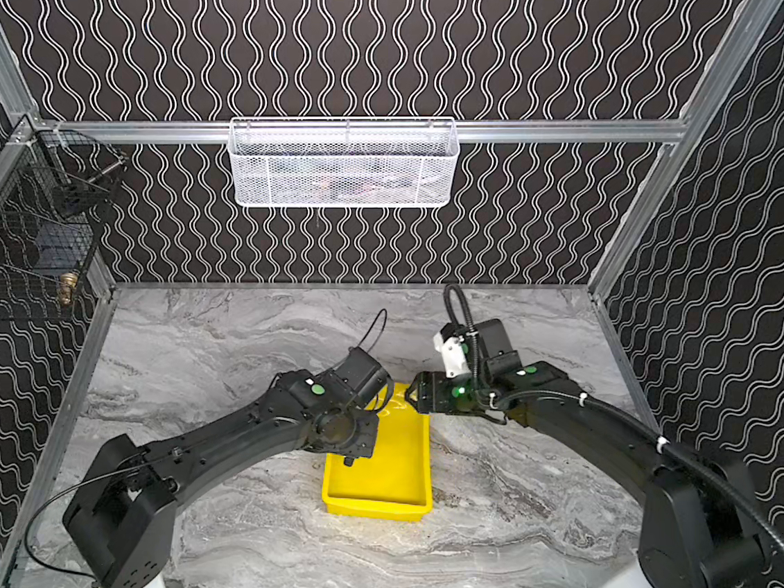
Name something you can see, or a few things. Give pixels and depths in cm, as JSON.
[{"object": "aluminium corner post", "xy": [677, 157], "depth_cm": 97.2}]
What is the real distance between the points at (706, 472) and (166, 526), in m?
0.47
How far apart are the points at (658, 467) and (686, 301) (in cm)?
62.7
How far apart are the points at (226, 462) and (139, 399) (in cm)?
60.0
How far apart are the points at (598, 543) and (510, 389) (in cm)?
41.6
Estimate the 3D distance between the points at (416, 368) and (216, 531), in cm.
50.3
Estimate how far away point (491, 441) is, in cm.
97.7
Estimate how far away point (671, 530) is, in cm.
45.4
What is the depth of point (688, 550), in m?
0.45
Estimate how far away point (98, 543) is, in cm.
45.6
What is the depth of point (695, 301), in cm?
92.7
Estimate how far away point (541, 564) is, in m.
0.84
